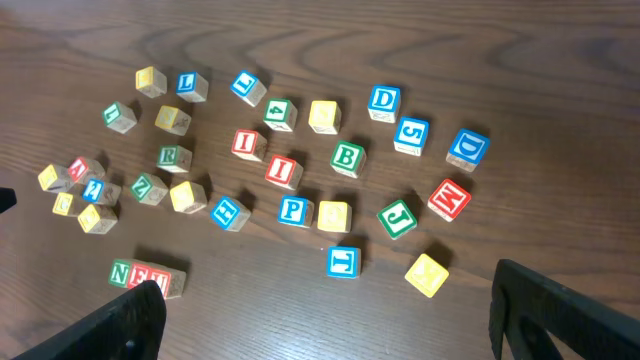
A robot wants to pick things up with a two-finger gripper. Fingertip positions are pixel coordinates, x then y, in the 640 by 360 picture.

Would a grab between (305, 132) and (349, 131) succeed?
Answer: Yes

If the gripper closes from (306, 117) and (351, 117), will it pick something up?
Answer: Yes

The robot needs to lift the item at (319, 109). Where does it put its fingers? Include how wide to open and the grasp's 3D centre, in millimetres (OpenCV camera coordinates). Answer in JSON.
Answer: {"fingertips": [[307, 120], [349, 122]], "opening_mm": 53, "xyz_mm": [13, -70, 397]}

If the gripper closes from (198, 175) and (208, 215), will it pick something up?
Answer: Yes

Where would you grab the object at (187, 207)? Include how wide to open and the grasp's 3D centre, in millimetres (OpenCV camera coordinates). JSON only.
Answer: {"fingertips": [[195, 176], [199, 222]], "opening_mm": 63, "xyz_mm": [-156, 26, 423]}

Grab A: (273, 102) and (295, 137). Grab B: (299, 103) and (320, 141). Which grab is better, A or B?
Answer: A

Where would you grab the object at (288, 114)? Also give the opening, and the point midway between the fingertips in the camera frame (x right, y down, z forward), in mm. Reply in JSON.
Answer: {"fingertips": [[277, 142], [293, 96]], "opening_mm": 63, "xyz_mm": [-40, -76, 414]}

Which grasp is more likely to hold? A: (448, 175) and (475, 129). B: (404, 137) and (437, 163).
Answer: A

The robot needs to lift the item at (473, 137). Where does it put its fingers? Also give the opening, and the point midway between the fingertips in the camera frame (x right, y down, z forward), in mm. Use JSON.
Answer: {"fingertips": [[442, 142], [489, 165]], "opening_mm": 53, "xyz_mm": [158, -26, 343]}

